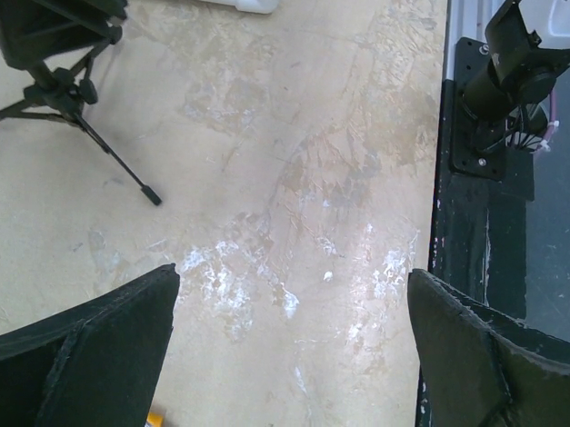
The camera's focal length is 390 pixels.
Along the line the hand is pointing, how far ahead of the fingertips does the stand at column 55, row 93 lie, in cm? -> Around 19.9 cm to go.
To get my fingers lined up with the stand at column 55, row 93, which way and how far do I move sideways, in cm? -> It comes to 20.0 cm left.
